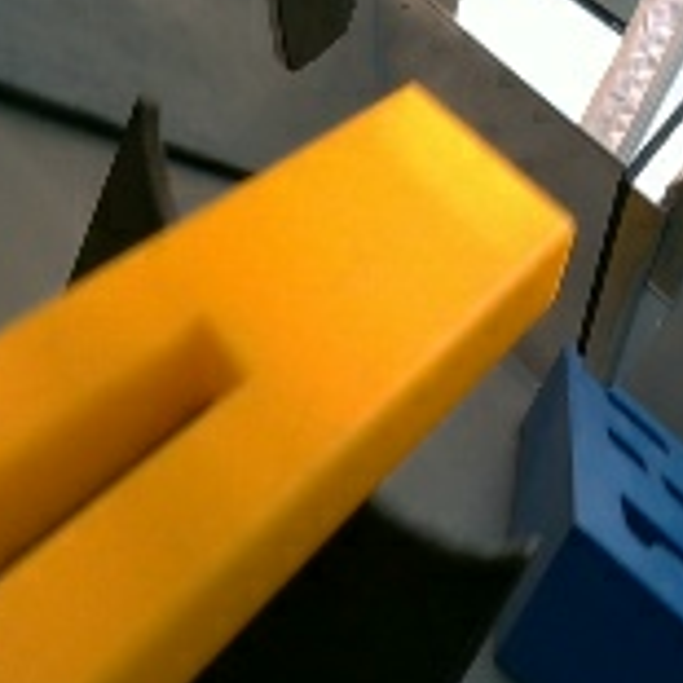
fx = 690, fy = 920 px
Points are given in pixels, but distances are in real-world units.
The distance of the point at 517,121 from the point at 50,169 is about 15.4 inches.
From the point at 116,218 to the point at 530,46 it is 100.7 inches.
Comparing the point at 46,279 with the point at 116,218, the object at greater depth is the point at 46,279.
